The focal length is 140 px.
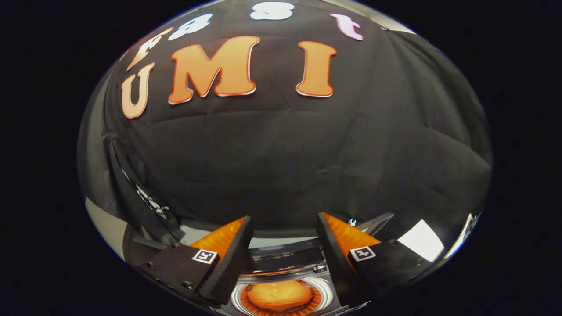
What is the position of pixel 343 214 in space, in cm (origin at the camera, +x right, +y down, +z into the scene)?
(44.5, 44.0, 96.7)

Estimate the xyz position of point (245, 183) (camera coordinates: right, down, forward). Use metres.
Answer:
(-0.203, 0.119, 0.727)

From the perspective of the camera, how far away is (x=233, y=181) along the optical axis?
2.333 ft

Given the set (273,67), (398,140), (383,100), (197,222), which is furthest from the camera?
(197,222)

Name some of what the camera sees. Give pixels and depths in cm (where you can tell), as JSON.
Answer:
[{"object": "black cloth wall", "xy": [281, 153], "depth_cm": 66.5}, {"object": "small washing machine", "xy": [285, 263]}]

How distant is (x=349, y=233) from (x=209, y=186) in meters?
0.770

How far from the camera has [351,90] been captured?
53.5 centimetres

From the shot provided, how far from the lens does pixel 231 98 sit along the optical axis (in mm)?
492

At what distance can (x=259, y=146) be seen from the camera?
629 mm

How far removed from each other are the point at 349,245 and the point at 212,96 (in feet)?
2.097

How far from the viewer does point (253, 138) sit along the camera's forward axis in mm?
603

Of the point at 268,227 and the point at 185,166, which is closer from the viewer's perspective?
the point at 185,166

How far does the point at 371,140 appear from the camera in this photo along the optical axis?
0.670 meters

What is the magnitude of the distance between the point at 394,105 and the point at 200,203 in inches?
52.86

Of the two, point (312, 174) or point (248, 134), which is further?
point (312, 174)

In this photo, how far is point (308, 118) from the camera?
1.941 ft

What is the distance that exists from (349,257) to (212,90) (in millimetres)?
651

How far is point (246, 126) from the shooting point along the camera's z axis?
56.9 centimetres
